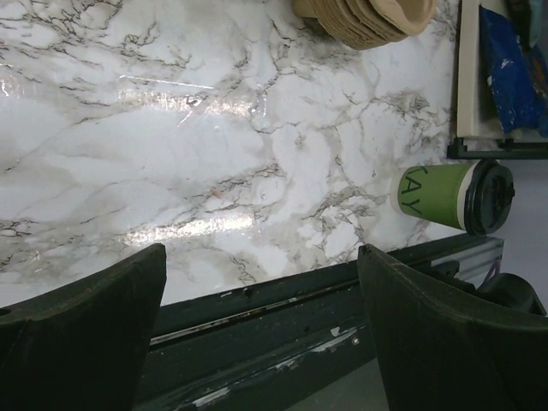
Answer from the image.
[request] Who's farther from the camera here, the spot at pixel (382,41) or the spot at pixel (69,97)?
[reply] The spot at pixel (382,41).
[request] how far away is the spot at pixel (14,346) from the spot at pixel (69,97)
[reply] 7.8 inches.
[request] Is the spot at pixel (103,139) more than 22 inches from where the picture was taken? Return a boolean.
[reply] False
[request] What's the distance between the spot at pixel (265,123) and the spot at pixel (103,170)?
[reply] 5.7 inches.
